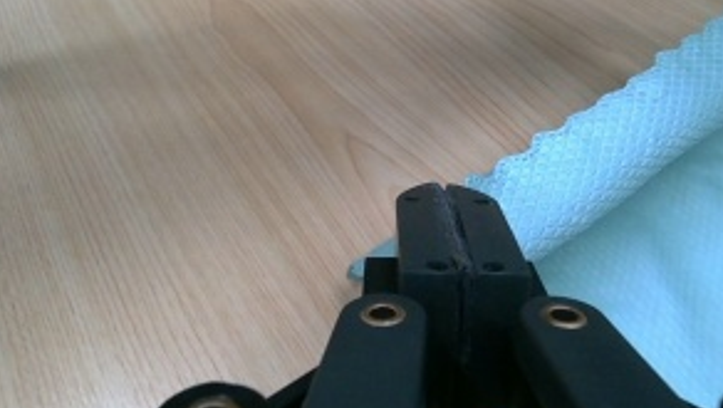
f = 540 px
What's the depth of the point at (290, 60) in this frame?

Around 24.1 cm.

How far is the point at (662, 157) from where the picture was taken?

Around 17.3 cm.

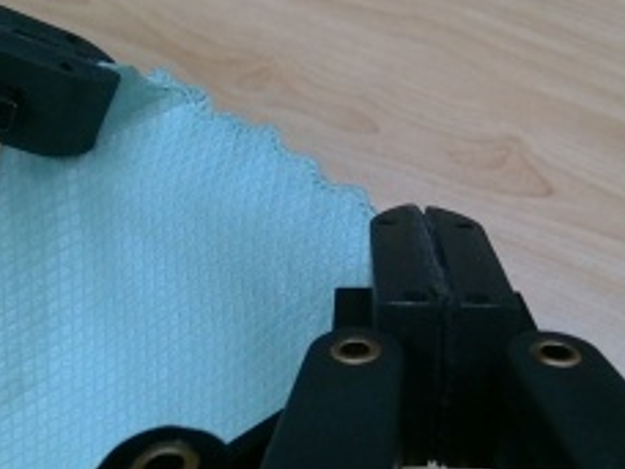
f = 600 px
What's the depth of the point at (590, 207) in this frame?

Around 19.0 cm.

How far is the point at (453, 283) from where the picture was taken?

Around 8.2 cm.

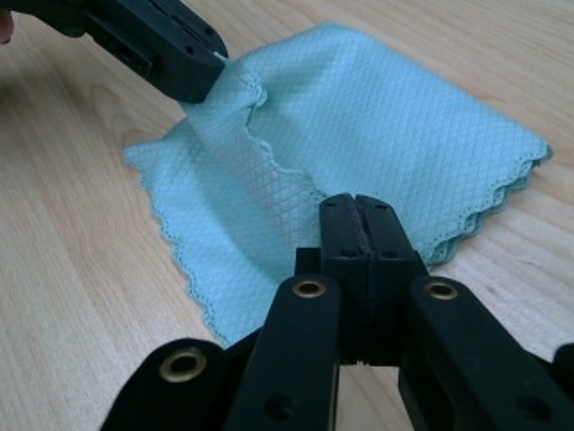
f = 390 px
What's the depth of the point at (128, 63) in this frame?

Around 13.7 cm.

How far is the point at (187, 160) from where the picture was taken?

Around 16.6 cm.

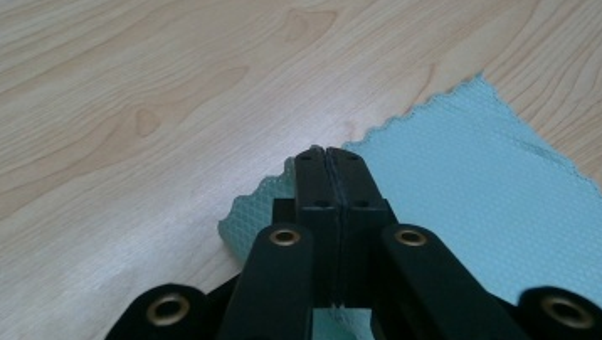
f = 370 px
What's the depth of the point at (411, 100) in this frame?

Around 19.1 cm.

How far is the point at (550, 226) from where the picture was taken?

Around 16.9 cm.

